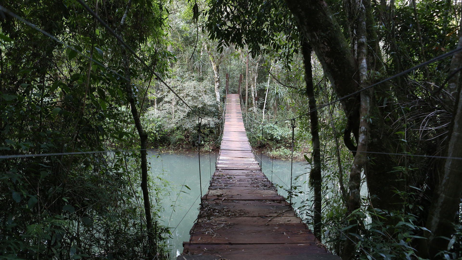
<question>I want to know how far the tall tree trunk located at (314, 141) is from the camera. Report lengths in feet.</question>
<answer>12.9</answer>
